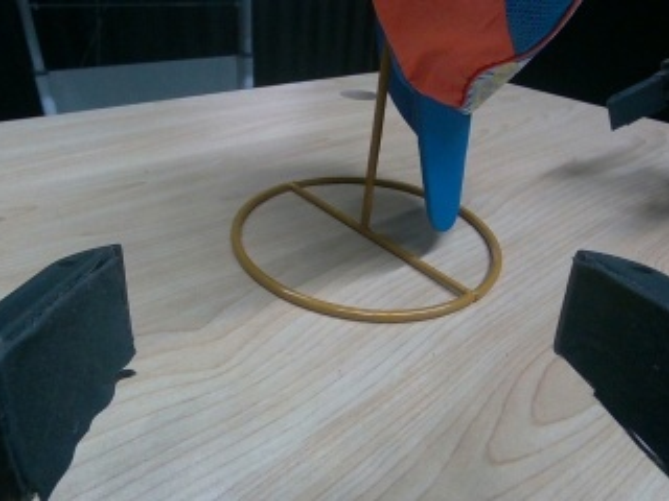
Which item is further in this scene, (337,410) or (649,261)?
(649,261)

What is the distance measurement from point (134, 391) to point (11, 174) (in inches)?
9.66

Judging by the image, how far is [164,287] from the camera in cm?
22.6

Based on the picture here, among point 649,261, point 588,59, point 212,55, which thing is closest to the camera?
point 649,261

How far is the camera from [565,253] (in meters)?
0.29

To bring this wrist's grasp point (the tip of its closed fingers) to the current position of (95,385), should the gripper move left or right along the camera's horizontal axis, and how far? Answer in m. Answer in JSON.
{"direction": "left", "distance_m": 0.044}

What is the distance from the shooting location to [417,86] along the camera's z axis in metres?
0.19

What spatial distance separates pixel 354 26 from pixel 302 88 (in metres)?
2.24

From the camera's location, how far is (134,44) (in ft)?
5.47

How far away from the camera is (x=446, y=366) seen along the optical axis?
0.20 metres

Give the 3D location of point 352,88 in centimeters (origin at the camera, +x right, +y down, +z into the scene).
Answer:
(2.2, -21.3, 60.0)

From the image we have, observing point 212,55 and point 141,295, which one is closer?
point 141,295

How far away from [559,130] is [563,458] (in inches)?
16.80

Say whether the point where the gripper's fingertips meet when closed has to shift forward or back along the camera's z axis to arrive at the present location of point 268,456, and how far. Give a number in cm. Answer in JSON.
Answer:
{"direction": "forward", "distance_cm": 4.1}

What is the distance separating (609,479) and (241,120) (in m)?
0.41

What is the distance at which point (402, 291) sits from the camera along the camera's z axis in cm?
23.8

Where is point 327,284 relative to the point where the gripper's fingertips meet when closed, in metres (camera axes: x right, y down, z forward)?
(-0.005, 0.010, 0.124)

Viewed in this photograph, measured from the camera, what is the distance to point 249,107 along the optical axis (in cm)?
49.9

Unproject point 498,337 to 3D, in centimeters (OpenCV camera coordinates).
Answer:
(7.5, 4.0, 21.6)

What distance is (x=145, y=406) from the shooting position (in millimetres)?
167

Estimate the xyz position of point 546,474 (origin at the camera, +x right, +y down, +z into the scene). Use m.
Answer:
(0.072, 0.077, 0.159)

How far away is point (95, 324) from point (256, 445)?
9.8 centimetres

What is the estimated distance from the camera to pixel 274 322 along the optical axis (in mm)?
212

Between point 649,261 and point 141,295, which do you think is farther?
point 649,261

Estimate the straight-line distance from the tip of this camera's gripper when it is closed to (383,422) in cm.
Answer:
8.2

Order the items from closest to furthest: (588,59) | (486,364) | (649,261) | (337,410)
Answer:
(337,410)
(486,364)
(649,261)
(588,59)

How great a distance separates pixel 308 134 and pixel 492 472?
13.61 inches
